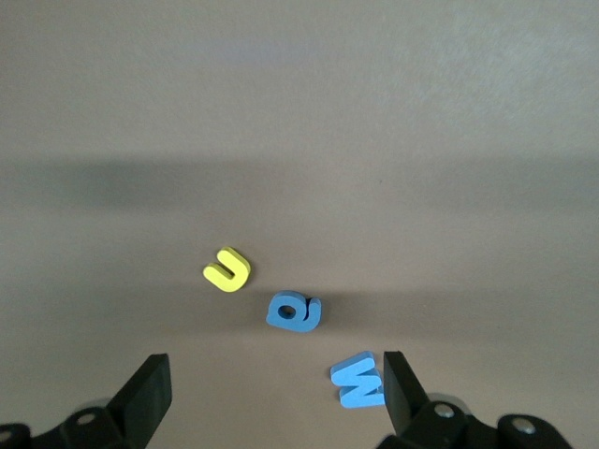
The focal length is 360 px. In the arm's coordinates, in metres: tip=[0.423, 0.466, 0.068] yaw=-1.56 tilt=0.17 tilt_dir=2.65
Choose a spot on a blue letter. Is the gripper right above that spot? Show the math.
Blue letter: pixel (357, 374)
Going straight down, the gripper lands at: (291, 293)
Gap right in the picture ≈ 0.042 m
Gap up in the picture ≈ -0.058 m
Picture right, in the arm's axes = (cos(yaw), sin(yaw)) = (cos(-1.56), sin(-1.56)) = (0.011, -1.000)
Picture up, in the arm's axes = (-sin(yaw), cos(yaw)) = (1.000, 0.011)
Move = gap right × picture right + gap up × picture up = 0.042 × (0.011, -1.000) + (-0.058) × (1.000, 0.011) = (-0.058, -0.043) m
Goal = tip + move = (0.423, 0.466) + (-0.058, -0.043) = (0.365, 0.423) m
Length of the move = √((-0.058)² + (-0.043)²) = 0.072 m
Lined up (within 0.02 m)? 0.072 ≥ 0.02, so no
